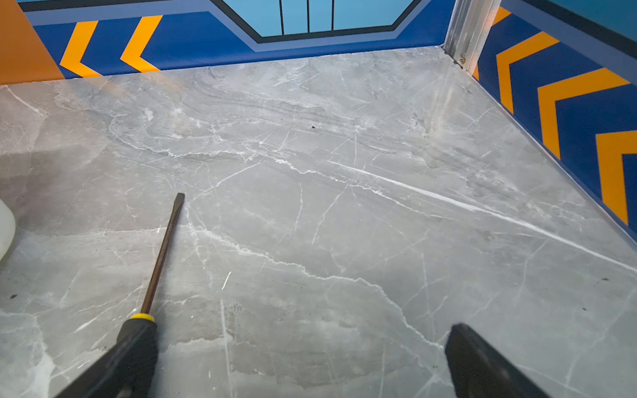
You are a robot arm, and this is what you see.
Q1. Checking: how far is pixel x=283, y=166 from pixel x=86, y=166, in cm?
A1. 18 cm

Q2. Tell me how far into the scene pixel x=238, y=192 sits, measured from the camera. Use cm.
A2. 24 cm

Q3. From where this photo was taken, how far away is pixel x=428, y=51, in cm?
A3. 39 cm

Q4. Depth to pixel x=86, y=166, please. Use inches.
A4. 10 in

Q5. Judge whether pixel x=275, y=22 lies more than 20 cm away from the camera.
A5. yes

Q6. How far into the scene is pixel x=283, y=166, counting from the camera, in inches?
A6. 10 in

